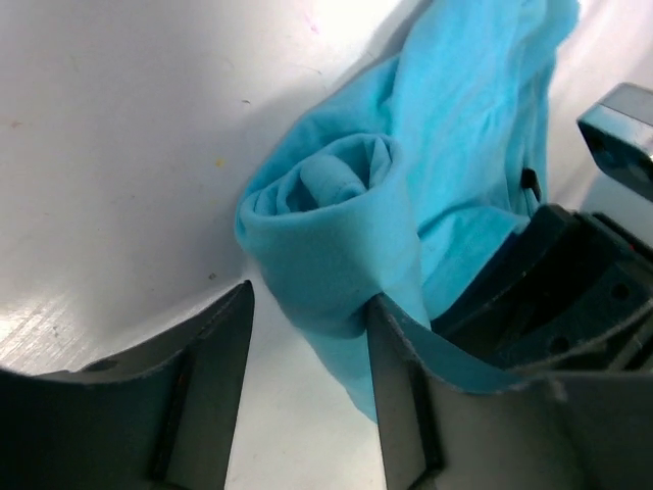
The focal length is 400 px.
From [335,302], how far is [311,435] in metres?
0.128

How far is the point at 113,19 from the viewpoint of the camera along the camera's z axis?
105mm

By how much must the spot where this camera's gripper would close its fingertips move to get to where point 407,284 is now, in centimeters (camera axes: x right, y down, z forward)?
(3.7, -0.4, 0.2)

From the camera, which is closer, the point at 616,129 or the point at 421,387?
the point at 421,387

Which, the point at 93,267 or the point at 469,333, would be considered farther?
the point at 469,333

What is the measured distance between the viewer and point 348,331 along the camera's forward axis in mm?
150

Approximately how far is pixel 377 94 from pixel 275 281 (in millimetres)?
81

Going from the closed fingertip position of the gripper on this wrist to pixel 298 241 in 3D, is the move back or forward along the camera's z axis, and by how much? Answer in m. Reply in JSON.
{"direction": "back", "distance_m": 0.023}

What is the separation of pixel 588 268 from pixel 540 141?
0.092 metres

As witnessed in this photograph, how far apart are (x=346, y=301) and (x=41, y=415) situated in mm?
103

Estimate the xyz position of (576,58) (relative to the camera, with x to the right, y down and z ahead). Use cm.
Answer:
(15.9, -11.9, 24.9)

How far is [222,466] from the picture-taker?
0.359 feet

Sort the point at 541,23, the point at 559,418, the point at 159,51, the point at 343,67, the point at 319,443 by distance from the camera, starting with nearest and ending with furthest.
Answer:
the point at 559,418
the point at 159,51
the point at 343,67
the point at 541,23
the point at 319,443

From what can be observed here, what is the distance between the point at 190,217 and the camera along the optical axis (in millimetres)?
138

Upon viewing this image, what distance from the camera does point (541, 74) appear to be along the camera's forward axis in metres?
0.217

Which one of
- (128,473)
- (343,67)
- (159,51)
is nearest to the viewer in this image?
(128,473)

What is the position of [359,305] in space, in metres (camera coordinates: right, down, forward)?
(0.012, 0.021, 0.142)

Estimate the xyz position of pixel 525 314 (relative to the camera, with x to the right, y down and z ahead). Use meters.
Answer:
(0.110, 0.037, 0.217)

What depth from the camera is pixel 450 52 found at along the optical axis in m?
0.159

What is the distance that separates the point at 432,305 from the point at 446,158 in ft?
0.259

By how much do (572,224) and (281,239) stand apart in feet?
0.480

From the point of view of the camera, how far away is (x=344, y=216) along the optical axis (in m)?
0.121

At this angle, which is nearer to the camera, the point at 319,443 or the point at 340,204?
the point at 340,204

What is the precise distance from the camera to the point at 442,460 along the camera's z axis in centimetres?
6.1

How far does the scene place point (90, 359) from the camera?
13.6 cm

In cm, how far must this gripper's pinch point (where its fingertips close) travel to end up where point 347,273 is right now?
2.3

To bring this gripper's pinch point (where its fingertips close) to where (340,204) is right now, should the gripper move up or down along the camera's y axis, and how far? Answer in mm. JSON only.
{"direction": "up", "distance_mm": 31}
